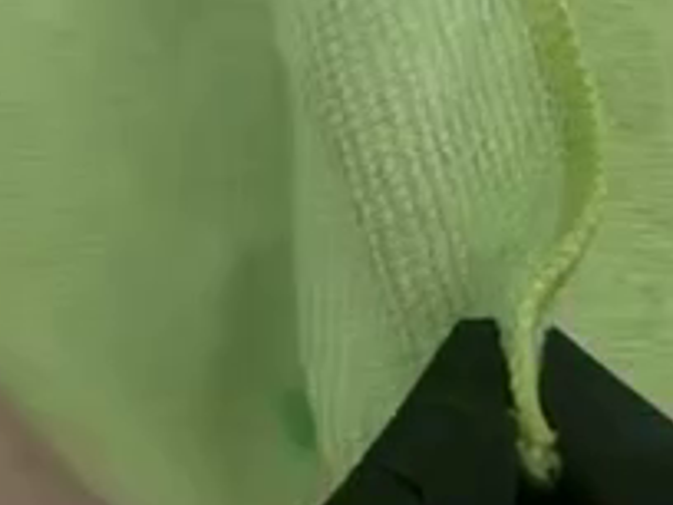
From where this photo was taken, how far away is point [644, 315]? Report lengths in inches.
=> Point [644, 315] sits about 7.6 in away.
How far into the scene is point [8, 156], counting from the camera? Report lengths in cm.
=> Looks like 15.5 cm.
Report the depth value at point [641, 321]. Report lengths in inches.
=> About 7.6 in.
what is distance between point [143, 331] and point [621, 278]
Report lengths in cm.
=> approx 8.6 cm
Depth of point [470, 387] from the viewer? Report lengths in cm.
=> 9.0 cm or so.
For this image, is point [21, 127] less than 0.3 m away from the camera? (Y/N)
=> Y
